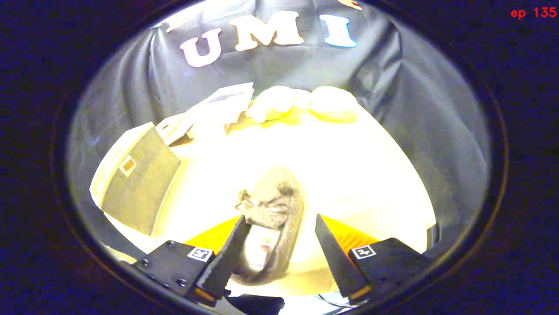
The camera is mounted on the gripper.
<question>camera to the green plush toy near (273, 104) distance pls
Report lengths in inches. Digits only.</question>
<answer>16.1</answer>
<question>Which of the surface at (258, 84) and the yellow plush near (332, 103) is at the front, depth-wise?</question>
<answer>yellow plush near (332, 103)</answer>
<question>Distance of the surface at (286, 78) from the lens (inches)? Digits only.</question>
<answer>26.2</answer>
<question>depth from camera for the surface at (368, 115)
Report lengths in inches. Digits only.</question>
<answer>18.1</answer>
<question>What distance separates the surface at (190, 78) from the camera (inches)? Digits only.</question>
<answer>24.1</answer>
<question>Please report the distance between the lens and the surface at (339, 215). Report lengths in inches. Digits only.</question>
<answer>8.8</answer>
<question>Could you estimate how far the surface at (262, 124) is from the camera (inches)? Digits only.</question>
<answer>18.1</answer>
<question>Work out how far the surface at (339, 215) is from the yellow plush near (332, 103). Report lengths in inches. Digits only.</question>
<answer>14.7</answer>
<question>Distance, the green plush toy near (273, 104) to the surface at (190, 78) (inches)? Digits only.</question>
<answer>28.8</answer>
